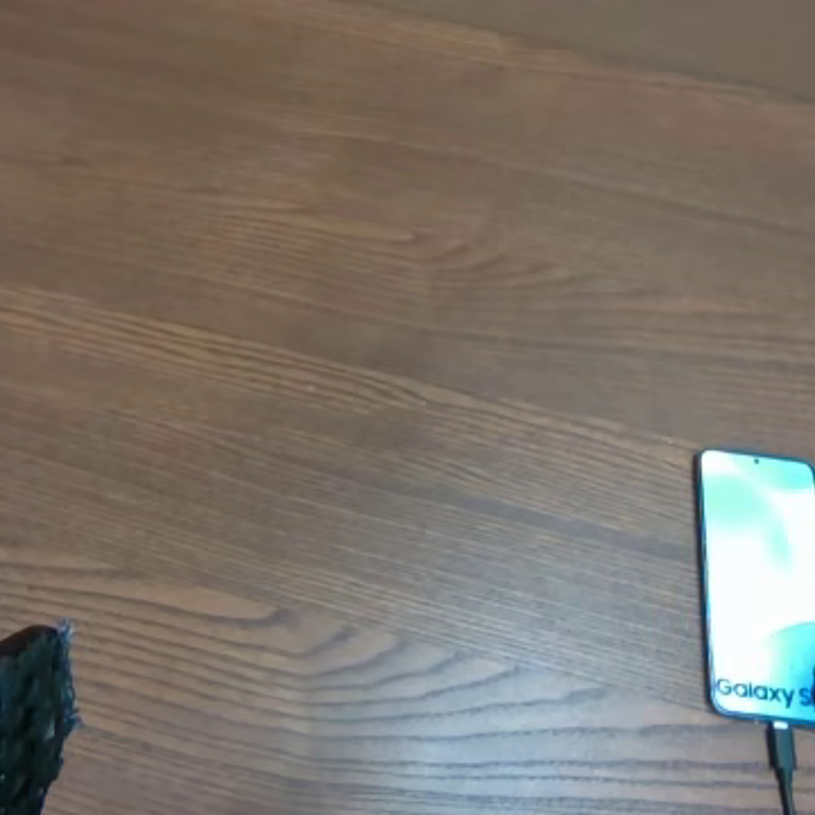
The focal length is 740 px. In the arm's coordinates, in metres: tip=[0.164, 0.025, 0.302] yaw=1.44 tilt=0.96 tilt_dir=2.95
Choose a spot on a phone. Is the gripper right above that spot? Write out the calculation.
Phone: at (759, 508)
Spot straight below the gripper: (362, 775)
Offset right in the image ≈ 0.233 m
Offset up in the image ≈ 0.149 m
Image right, in the arm's axes = (cos(yaw), sin(yaw)) = (cos(1.44), sin(1.44)) = (0.130, 0.991)
Image up, in the arm's axes = (-sin(yaw), cos(yaw)) = (-0.991, 0.130)
Move = offset right × image right + offset up × image up = 0.233 × (0.130, 0.991) + 0.149 × (-0.991, 0.130) = (-0.117, 0.250) m
Target = tip + move = (0.164, 0.025) + (-0.117, 0.250) = (0.047, 0.275) m
Distance to move = √((-0.117)² + 0.250²) = 0.276 m
Lined up (within 0.02 m)? 0.276 ≥ 0.02, so no
